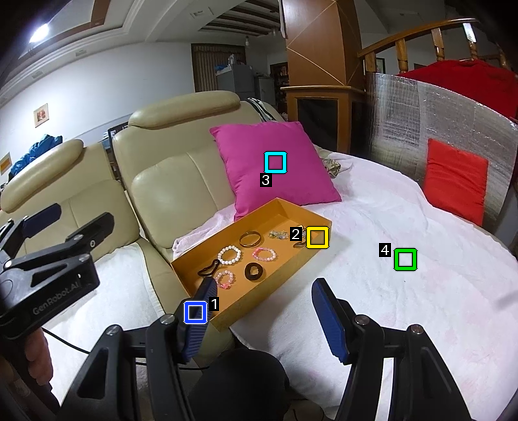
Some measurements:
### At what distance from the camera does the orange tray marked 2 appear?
About 44.8cm from the camera.

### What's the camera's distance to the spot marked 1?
Somewhere near 8.9cm.

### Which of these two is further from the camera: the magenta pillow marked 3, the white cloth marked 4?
Farther: the magenta pillow

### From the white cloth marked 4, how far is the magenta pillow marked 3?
I'd say 49.0cm.

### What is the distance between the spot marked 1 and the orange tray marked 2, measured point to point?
Best guess: 39.4cm.

